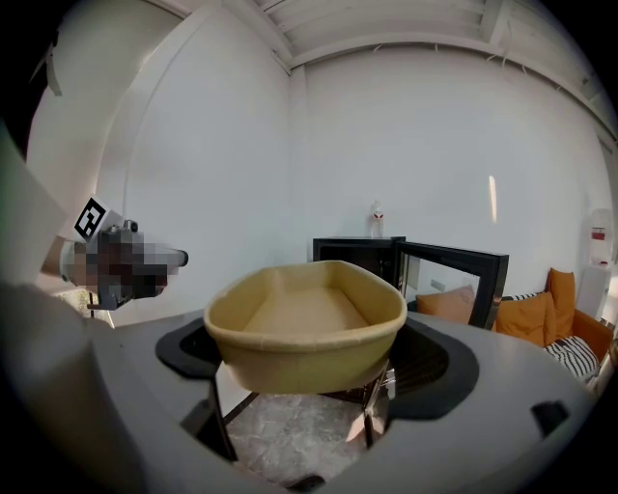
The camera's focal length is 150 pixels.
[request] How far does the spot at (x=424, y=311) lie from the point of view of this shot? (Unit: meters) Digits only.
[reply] 0.634
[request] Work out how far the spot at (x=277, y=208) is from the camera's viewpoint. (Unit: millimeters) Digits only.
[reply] 931
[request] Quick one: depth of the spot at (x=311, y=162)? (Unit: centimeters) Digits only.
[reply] 97.4
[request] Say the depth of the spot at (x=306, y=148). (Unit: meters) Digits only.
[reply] 0.975
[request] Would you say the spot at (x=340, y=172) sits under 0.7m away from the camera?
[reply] nope
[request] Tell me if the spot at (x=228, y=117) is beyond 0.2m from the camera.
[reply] yep
